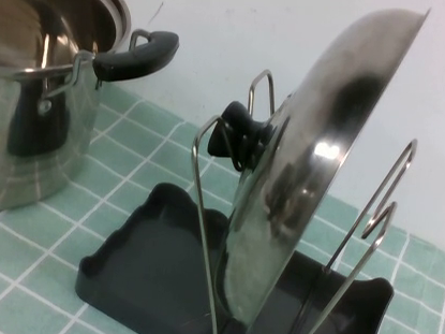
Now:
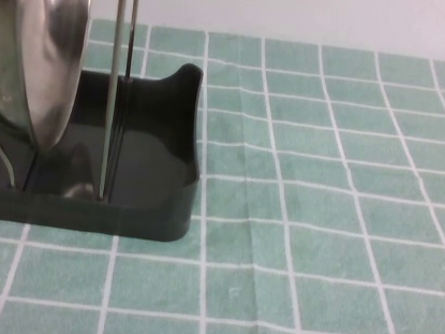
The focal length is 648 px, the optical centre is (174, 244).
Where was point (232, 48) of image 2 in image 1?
[426, 258]
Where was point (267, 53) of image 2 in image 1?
out of view
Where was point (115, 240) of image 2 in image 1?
out of view
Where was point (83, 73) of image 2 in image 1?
[292, 251]
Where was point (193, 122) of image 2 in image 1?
[369, 330]
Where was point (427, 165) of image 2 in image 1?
out of view
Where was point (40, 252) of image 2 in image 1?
out of view
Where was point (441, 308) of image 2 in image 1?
out of view
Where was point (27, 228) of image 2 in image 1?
out of view
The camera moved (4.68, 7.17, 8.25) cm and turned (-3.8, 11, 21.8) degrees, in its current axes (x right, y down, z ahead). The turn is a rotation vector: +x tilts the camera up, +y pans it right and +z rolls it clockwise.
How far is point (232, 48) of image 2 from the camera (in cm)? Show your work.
Same point in image 1: (426, 258)
Lens distortion: small
Without the rotation = (426, 258) rotated by (3.8, -11, -21.8) degrees = (275, 149)
Shift in y = 149 - 48 = 101 px
Pixels from centre = 149 - 244 = -95 px
Depth = (focal length × move down - pixels from centre × move ahead) / shift = (648 × 7.17 - (-95) × 8.25) / 101 = (4646.16 - (-783.75)) / 101 = 5429.91 / 101 = 53.8 cm
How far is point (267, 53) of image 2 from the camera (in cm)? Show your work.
Same point in image 1: out of view, so can't triangulate
Depth by eye ≈ 54.8 cm
